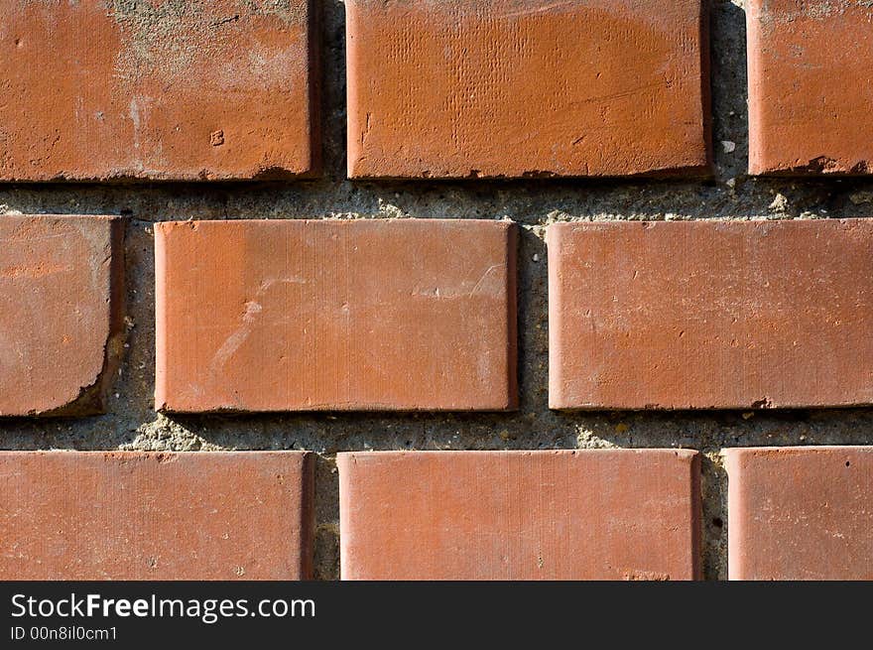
Prompt: Report the depth value at the red brick @ 334,315.
[1] 30 centimetres
[2] 45 centimetres
[3] 67 centimetres
Response: 2

Prompt: Say the depth of the weathered brick @ 519,515.
[1] 45 centimetres
[2] 28 centimetres
Response: 1

